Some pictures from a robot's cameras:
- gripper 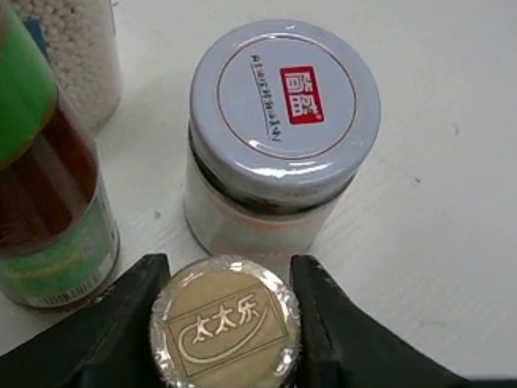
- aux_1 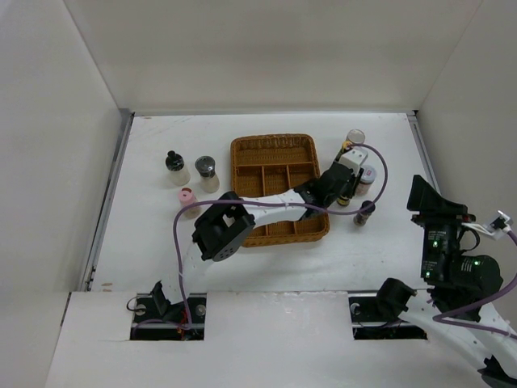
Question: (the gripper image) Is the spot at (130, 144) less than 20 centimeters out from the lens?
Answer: no

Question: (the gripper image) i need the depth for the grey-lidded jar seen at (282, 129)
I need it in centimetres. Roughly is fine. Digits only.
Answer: 19

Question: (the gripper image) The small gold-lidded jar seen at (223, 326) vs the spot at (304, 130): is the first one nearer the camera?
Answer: yes

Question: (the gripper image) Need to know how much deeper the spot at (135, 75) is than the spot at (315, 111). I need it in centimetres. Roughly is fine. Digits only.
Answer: 11

